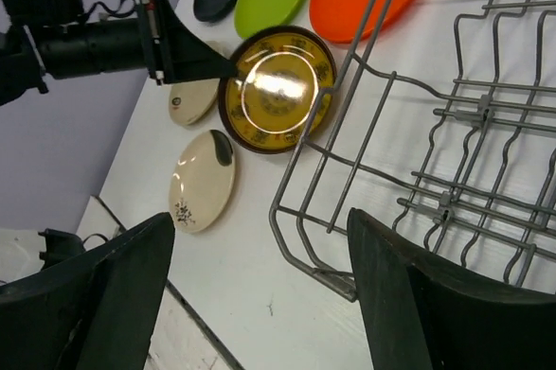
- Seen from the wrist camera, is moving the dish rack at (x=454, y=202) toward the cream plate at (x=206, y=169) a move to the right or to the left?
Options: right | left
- left
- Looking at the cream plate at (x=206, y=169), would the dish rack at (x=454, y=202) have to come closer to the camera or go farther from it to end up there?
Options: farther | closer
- farther
